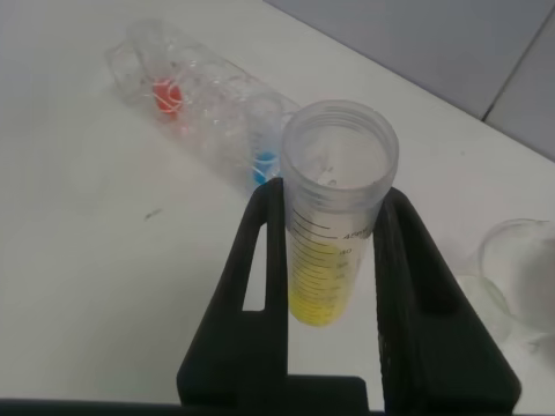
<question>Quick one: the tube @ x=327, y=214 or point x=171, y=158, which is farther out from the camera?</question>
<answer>I think point x=171, y=158.</answer>
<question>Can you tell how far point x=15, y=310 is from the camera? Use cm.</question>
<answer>Somewhere near 34.5 cm.</answer>
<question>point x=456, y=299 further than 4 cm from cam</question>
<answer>Yes</answer>
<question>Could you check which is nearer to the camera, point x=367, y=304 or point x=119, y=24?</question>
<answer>That would be point x=367, y=304.</answer>
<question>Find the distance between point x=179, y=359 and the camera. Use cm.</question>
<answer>Somewhere near 31.9 cm.</answer>
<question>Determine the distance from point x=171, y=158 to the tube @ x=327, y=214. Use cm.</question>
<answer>Roughly 34.7 cm in a straight line.</answer>
